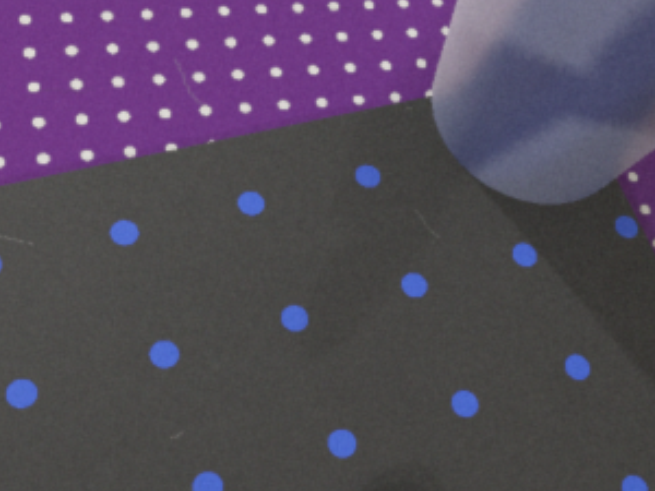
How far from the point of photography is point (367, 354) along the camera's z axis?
231 millimetres

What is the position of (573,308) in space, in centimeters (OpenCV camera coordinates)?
(6.8, 1.8, 25.0)

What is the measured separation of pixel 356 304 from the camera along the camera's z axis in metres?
0.237

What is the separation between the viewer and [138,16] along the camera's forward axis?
0.268m

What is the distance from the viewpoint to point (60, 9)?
0.263 metres

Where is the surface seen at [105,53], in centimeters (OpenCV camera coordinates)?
(-6.3, -5.4, 26.0)

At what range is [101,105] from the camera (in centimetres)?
25.2

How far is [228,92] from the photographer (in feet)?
0.860

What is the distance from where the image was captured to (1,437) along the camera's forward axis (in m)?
0.204

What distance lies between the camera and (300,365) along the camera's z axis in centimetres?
22.6

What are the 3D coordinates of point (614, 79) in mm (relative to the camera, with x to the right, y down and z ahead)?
(63, -36, 204)

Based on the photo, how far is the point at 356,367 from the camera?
0.229m
